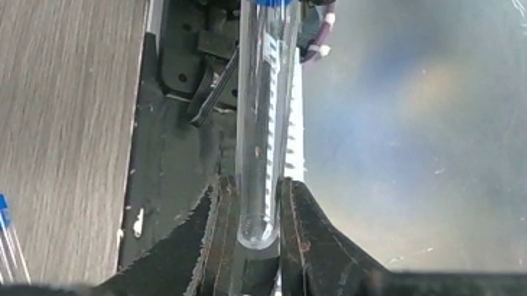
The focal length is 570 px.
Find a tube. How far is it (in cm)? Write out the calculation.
Pixel: (266, 87)
Edge pixels: (239, 83), (288, 84)
Apparent size = √((288 − 239)² + (84 − 83)²) = 49 px
True size ≈ 1.2 cm
Distance from the camera = focal length × true size ÷ apparent size = 570 × 1.2 ÷ 49 = 14.0 cm
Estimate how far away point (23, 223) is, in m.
0.30
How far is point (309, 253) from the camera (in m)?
0.09
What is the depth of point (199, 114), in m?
0.37
